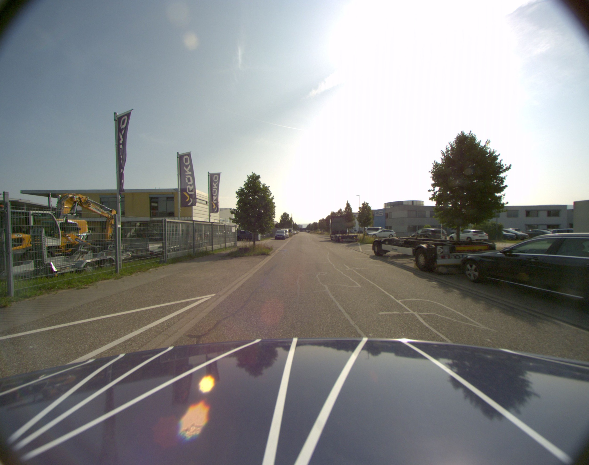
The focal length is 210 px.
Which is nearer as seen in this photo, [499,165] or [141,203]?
[499,165]

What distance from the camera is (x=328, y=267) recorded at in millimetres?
9732

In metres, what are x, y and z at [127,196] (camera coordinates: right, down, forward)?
(-24.96, -5.67, 30.73)

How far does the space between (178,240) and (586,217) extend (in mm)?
22098

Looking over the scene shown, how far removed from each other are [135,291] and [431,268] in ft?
31.0

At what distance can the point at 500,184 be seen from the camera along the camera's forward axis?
8.61m

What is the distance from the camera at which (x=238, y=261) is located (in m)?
11.6

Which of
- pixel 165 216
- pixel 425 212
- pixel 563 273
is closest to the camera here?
pixel 563 273

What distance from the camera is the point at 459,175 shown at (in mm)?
9567

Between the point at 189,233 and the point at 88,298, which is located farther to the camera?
the point at 189,233

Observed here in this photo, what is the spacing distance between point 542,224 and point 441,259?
221 feet

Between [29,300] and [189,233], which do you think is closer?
[29,300]

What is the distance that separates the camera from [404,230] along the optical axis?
4606 cm

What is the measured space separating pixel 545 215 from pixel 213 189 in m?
72.8

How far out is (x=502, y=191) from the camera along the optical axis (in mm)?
9083

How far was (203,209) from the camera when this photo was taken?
111 feet

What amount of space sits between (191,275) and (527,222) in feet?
235

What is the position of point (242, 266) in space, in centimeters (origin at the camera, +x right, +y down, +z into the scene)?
(-258, 153, 998)

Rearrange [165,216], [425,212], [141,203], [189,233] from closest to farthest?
[189,233] < [141,203] < [165,216] < [425,212]

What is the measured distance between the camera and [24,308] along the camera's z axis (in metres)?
4.44

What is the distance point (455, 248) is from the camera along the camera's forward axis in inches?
279

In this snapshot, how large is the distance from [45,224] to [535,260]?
11950mm

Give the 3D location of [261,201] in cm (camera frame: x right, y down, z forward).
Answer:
(-241, -235, 1449)
